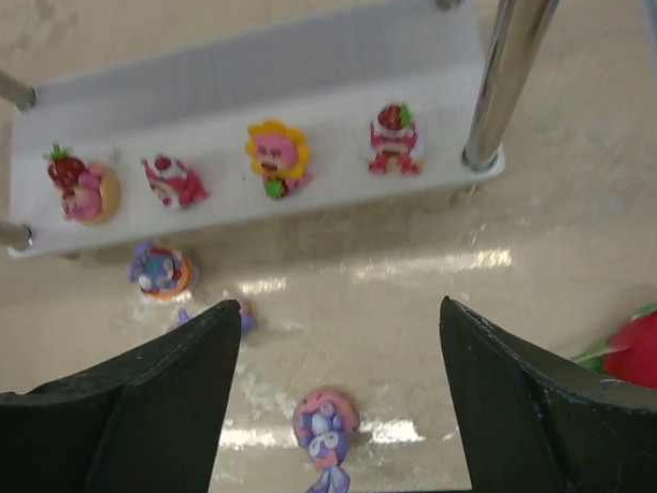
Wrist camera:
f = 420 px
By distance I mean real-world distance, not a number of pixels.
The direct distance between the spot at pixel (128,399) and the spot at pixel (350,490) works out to 39 cm.
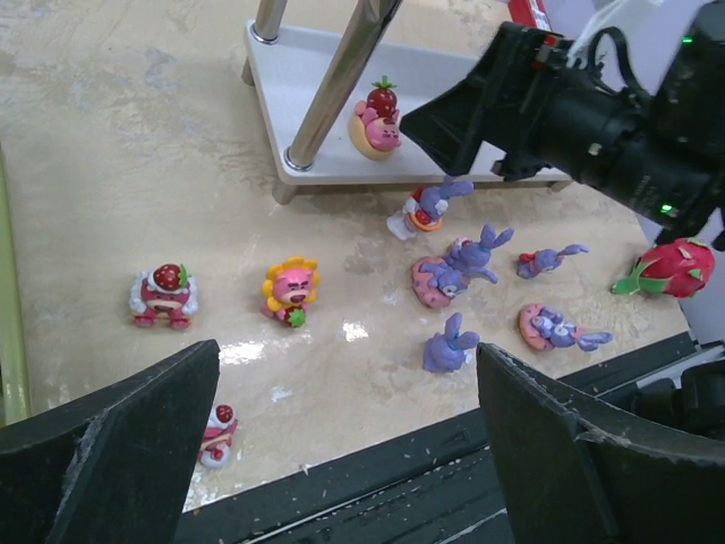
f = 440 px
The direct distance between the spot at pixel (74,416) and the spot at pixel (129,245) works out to 35 cm.
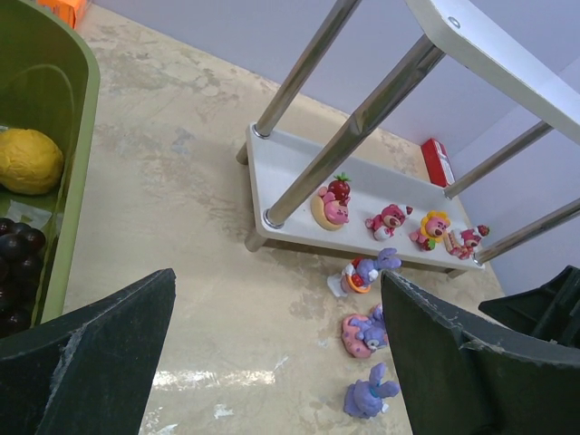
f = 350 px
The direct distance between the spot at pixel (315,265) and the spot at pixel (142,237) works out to 25 cm.
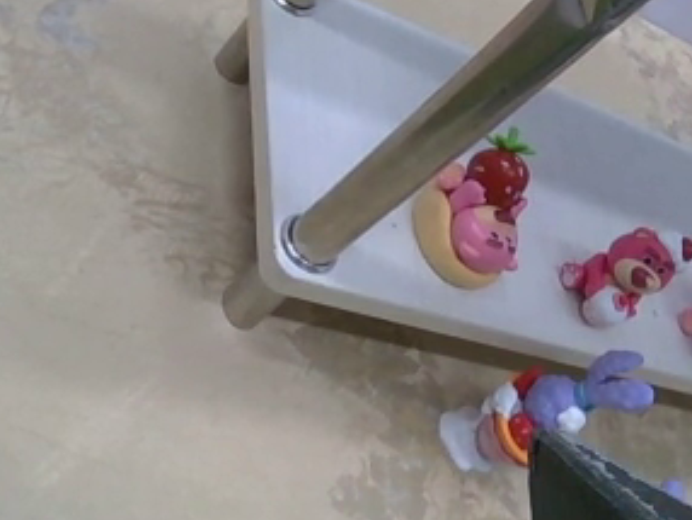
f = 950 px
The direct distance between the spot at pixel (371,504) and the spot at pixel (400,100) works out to 22 cm.
